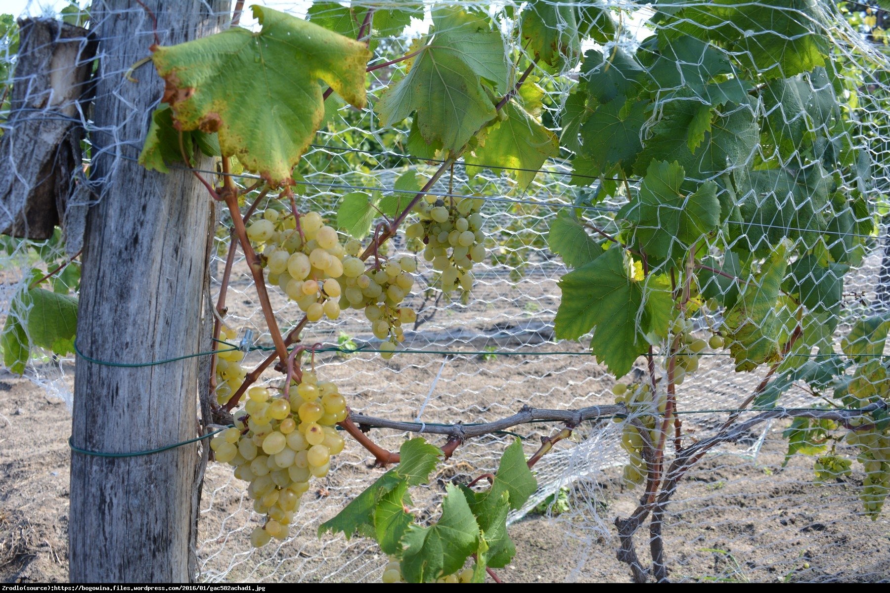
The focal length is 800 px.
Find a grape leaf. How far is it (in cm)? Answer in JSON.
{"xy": [262, 87], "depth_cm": 64.4}
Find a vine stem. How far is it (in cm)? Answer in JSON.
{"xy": [253, 261], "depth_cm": 73.7}
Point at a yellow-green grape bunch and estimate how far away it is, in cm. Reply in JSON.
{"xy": [283, 448], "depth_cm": 71.8}
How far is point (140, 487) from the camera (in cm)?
72.5
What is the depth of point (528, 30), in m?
0.86
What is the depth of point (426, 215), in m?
0.95
